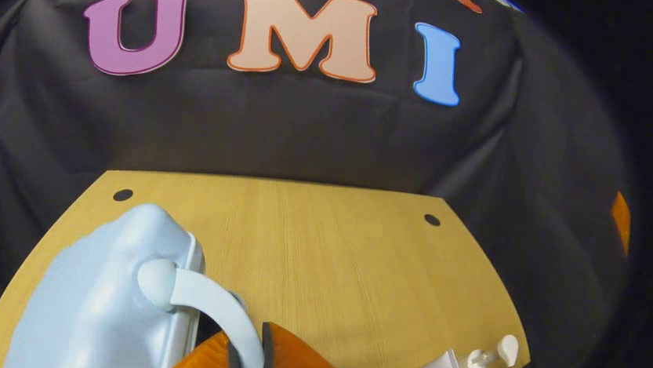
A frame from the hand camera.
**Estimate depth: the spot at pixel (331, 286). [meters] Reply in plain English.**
The depth of the spot at pixel (331, 286) is 0.405 m.

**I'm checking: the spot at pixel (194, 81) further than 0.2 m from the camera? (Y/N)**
Y

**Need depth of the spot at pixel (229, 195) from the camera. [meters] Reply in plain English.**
The spot at pixel (229, 195) lies at roughly 0.567 m from the camera.

